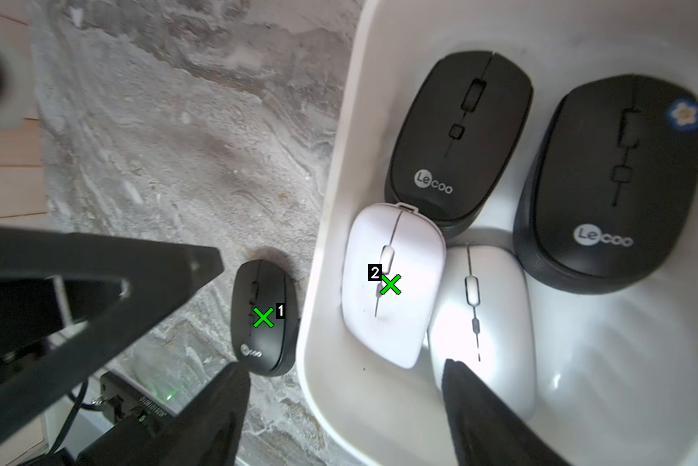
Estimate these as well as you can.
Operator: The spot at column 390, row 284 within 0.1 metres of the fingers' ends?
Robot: yes
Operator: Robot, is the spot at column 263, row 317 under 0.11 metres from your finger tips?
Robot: no
